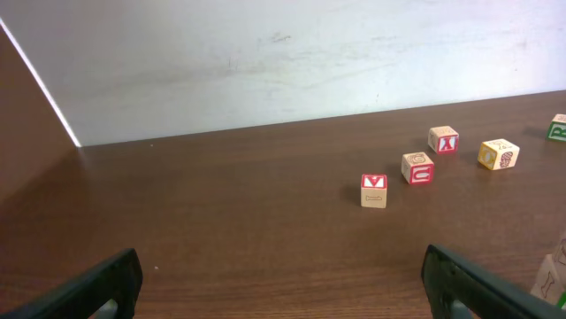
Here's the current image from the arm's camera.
Let's figure out how wide the red-faced cube seen at (374, 190) is.
Answer: 3.0 centimetres
Is the pale cube seen at (443, 140) or the red-faced cube seen at (374, 190) the nearer one?
[a] the pale cube
[b] the red-faced cube
Answer: [b]
